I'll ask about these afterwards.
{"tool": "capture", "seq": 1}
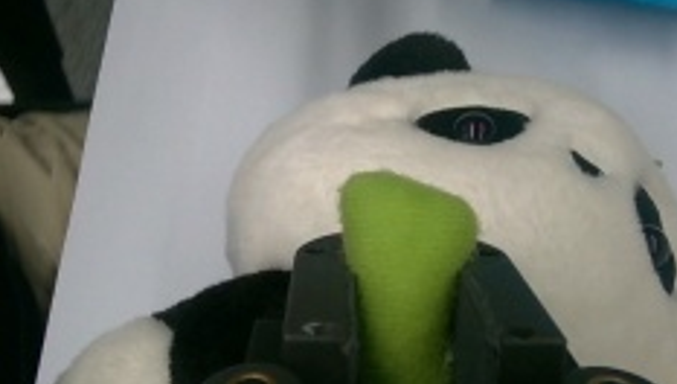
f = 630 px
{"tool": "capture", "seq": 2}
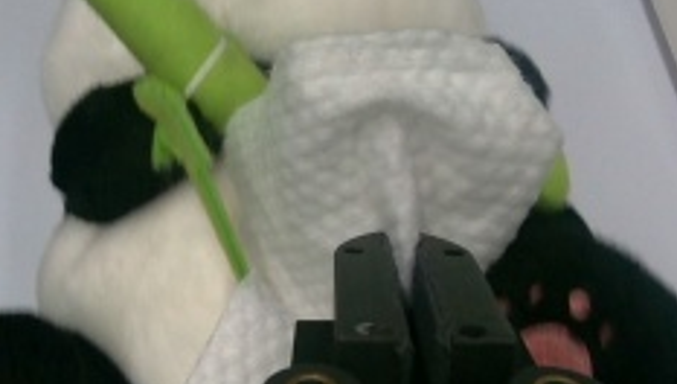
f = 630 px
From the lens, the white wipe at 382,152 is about 10.6 centimeters away.
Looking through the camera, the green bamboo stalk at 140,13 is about 13.6 centimeters away.
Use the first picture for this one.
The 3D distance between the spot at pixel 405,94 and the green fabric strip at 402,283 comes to 9.2 centimeters.
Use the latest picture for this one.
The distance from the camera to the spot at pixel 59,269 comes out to 15.1 centimeters.
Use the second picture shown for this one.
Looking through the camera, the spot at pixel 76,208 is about 15.1 centimeters away.
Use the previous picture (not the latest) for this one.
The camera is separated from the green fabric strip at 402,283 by 9.4 centimeters.
